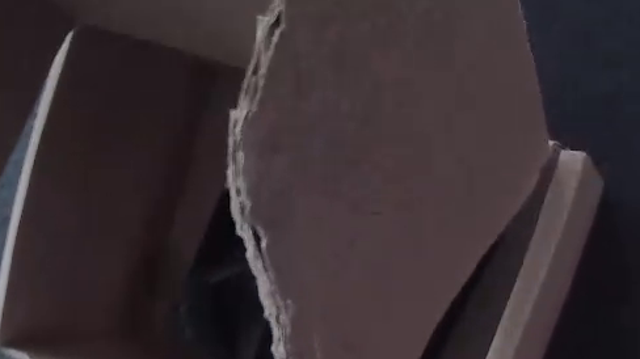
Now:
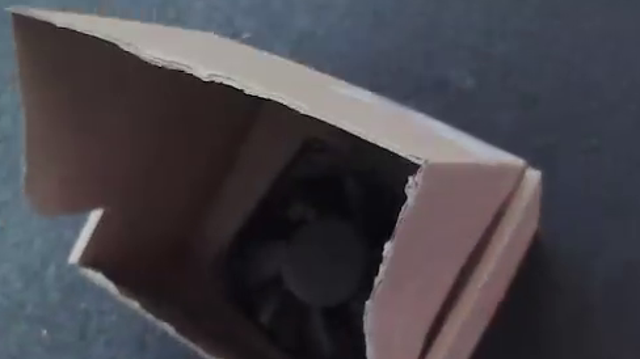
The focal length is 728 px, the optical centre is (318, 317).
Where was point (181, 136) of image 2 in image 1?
[108, 135]
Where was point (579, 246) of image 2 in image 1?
out of view
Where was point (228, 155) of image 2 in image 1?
[194, 131]
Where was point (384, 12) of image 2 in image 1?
out of view
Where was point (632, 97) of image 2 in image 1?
out of view
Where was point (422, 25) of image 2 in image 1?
out of view
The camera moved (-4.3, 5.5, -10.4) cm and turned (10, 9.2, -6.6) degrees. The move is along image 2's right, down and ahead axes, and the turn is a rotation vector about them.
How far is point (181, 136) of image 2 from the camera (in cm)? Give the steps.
Same point in image 1: (108, 135)
Lens distortion: too large to triangulate
Depth by eye ≈ 34.5 cm
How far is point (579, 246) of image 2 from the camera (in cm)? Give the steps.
Same point in image 1: out of view, so can't triangulate
Depth by eye ≈ 34.4 cm
